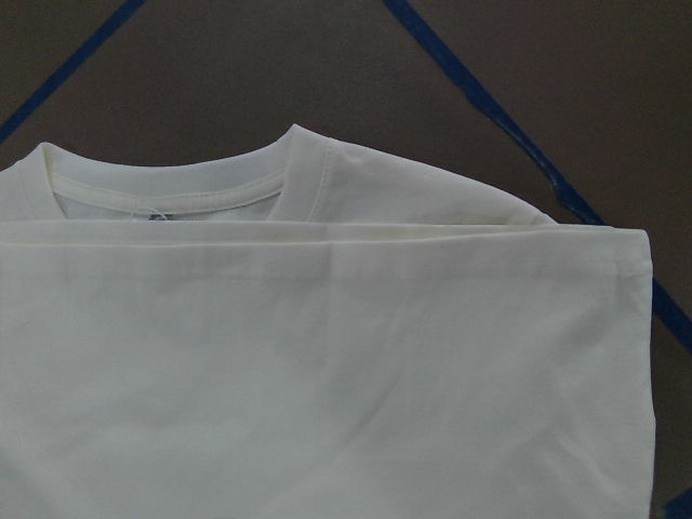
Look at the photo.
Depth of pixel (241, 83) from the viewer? Approximately 29.0 cm
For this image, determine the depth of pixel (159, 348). Approximately 28.7 cm
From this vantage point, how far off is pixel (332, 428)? Approximately 26.2 cm
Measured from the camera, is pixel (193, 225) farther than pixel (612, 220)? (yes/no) Yes
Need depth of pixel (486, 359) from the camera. Approximately 24.5 cm
